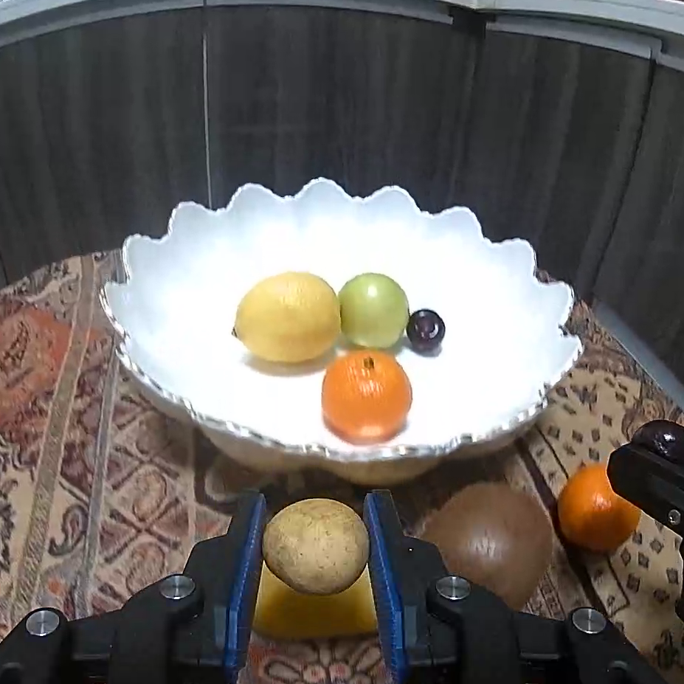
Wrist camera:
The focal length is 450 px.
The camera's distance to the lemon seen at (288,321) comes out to 24.6 cm.
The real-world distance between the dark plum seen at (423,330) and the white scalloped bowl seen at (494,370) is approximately 5.2 cm.
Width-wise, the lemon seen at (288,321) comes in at 5.9 cm.
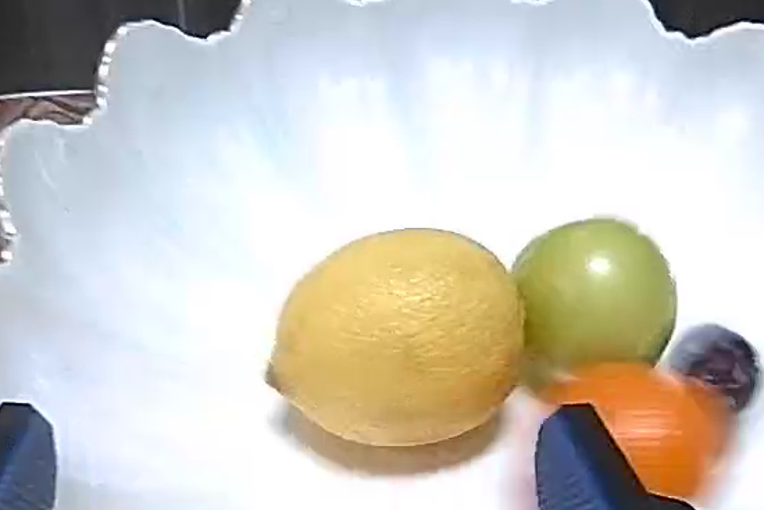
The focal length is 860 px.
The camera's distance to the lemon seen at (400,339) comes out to 18.7 cm.
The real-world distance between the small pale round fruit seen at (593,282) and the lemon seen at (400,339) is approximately 5.6 cm.
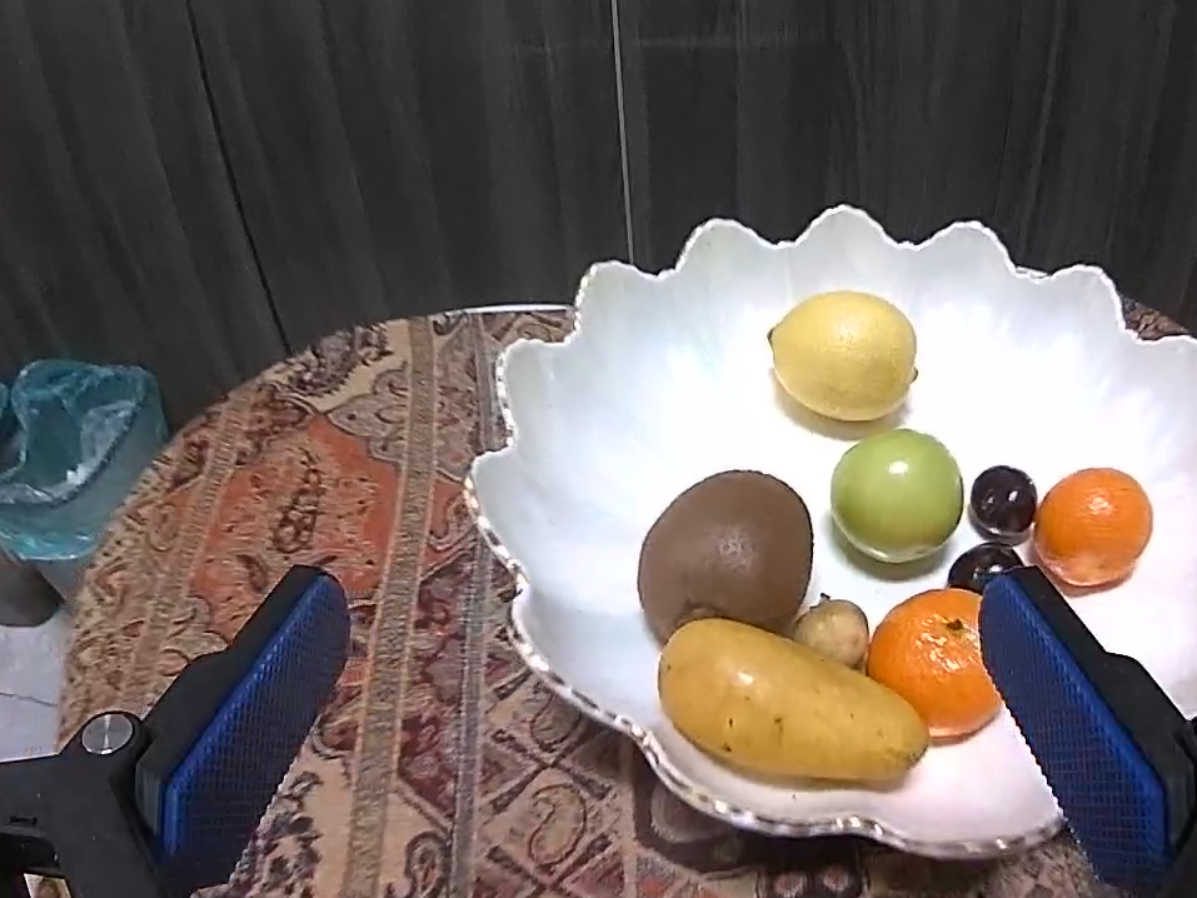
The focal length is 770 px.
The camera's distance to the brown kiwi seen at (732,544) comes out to 22.0 cm.
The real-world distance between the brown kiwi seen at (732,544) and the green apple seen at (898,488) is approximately 6.5 cm.
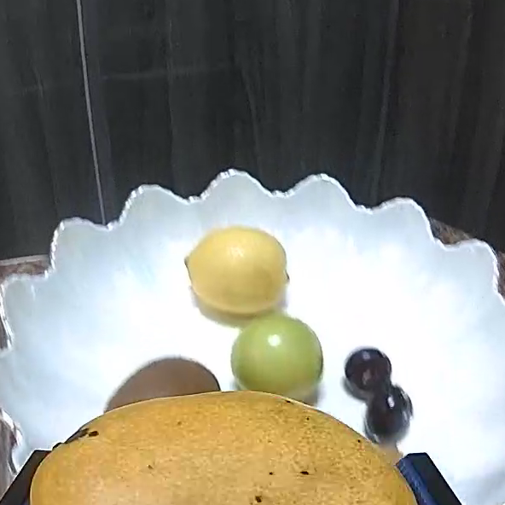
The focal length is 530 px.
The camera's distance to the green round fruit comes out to 25.5 cm.
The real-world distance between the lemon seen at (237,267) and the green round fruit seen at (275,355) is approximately 7.0 cm.
